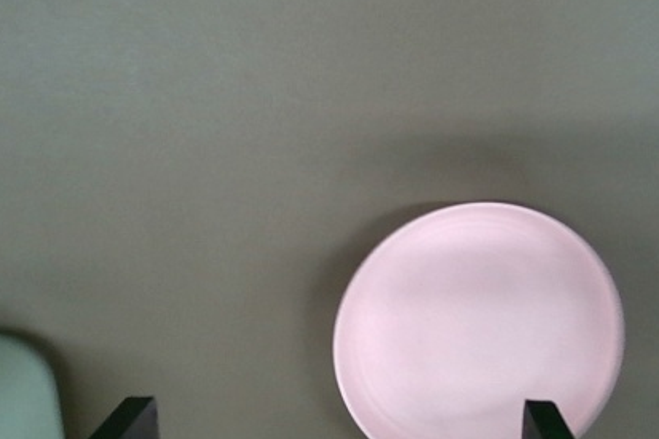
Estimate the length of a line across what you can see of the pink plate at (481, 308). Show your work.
True size ~ 20.1 cm
Edges: (353, 416), (601, 262)
Apparent size = sqrt((601 - 353)**2 + (416 - 262)**2) = 292 px
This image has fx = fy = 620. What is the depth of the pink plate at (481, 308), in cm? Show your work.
Depth = focal length * true size / apparent size = 620 * 20.1 / 292 = 42.7 cm
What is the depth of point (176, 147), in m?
0.408
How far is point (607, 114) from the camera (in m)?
0.427
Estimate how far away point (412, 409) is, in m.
0.446
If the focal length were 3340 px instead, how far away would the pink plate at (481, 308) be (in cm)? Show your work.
Depth = focal length * true size / apparent size = 3340 * 20.1 / 292 = 229.9 cm
